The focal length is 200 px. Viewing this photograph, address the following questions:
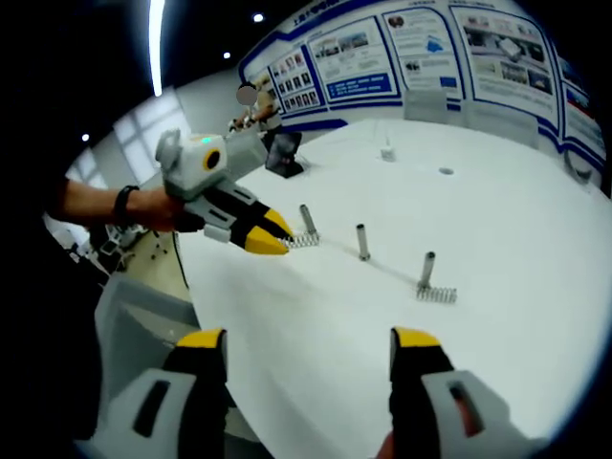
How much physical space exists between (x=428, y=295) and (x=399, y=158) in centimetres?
44.0

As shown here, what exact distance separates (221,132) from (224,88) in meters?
1.107

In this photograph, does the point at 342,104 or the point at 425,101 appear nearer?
the point at 425,101

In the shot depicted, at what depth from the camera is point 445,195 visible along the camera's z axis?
32.8 centimetres

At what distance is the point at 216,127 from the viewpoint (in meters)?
3.624

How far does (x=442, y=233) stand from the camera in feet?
0.866

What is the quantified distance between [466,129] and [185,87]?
4871 mm

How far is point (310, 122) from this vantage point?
304.5 cm

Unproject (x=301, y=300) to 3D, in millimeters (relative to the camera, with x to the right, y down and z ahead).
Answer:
(-10, 85, 258)

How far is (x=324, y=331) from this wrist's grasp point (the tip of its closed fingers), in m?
0.103

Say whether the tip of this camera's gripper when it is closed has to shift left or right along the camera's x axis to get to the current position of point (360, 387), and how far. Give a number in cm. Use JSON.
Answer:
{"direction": "right", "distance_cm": 4.7}

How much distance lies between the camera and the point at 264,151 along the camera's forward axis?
148.2 centimetres

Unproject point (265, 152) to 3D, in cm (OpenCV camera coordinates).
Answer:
(-35.1, -67.8, 148.5)

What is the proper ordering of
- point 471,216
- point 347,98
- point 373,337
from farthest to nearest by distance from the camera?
point 347,98, point 471,216, point 373,337

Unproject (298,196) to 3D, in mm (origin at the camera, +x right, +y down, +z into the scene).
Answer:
(-25, -100, 489)

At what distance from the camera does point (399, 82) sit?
5.019ft

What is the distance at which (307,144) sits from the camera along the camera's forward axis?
87.9 cm

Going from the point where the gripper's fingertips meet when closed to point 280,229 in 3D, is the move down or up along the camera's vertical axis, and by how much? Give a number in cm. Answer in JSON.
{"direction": "up", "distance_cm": 7.0}

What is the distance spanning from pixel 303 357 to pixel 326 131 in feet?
10.860

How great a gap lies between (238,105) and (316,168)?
4.477 metres

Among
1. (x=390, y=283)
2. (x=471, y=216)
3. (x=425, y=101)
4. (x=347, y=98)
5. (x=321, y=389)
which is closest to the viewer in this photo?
(x=321, y=389)

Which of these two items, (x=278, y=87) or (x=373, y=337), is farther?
(x=278, y=87)

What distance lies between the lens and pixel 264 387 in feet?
0.573

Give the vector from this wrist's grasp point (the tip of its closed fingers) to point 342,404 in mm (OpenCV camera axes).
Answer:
(29, 102, 17)

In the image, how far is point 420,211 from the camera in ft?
1.039

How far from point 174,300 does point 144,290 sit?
0.061m

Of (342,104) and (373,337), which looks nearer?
(373,337)
